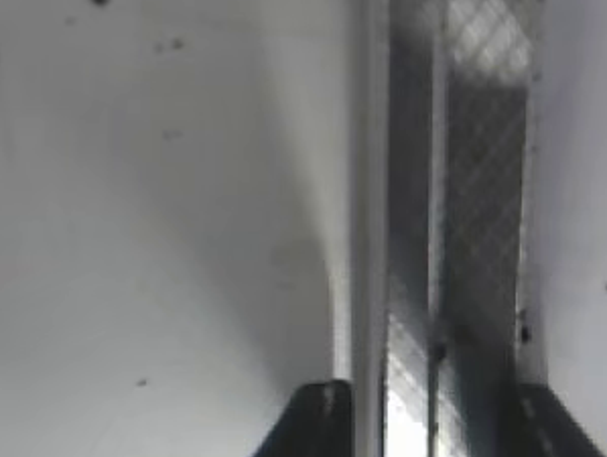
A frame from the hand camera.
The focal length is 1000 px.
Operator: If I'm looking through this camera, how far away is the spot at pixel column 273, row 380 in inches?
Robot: around 5 inches
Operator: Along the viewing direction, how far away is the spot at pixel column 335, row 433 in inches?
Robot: around 4 inches
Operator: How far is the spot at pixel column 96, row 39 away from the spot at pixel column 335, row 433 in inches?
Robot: around 2 inches
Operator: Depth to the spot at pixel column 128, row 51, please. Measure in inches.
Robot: around 4 inches
